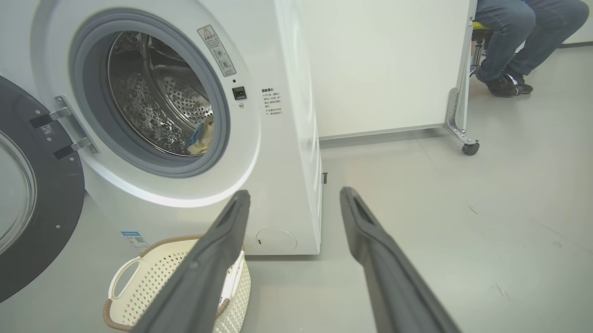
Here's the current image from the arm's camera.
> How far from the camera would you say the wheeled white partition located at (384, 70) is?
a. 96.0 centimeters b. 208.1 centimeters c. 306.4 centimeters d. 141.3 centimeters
a
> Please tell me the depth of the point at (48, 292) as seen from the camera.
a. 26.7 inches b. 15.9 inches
a
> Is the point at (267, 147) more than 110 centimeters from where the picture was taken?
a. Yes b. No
b
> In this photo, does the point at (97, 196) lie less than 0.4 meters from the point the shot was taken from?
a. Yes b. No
b
